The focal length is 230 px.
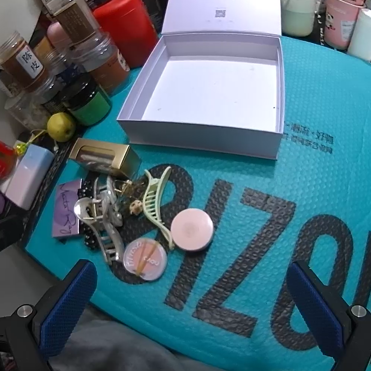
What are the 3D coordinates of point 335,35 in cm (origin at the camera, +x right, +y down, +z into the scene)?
(32.3, -33.3, 34.6)

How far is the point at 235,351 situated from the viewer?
0.21m

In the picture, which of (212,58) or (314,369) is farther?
(212,58)

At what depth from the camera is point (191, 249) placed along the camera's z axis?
0.827 feet

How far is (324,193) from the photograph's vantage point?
264mm

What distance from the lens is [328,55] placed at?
0.34 m

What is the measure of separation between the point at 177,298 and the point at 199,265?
50 millimetres

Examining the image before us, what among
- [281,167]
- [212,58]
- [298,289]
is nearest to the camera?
[298,289]

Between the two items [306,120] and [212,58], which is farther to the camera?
[212,58]

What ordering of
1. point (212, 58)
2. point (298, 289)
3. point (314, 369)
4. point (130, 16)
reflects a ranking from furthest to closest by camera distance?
point (212, 58)
point (130, 16)
point (314, 369)
point (298, 289)

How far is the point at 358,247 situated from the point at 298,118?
20.9 cm

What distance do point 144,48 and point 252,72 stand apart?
0.22 m

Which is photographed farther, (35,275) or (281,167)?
(35,275)

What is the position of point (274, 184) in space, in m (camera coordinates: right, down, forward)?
(0.115, -0.002, 0.284)

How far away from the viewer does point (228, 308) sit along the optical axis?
0.768 ft

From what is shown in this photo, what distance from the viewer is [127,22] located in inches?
13.41

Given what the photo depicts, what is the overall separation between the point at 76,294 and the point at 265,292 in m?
0.22

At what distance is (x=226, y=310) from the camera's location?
0.23 metres

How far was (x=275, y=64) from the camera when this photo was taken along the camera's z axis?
0.36 meters

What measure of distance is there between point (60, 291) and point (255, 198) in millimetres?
249

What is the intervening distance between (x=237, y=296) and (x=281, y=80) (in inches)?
11.58

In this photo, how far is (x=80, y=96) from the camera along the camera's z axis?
337 mm

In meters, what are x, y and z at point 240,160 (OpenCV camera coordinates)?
(0.074, -0.035, 0.307)
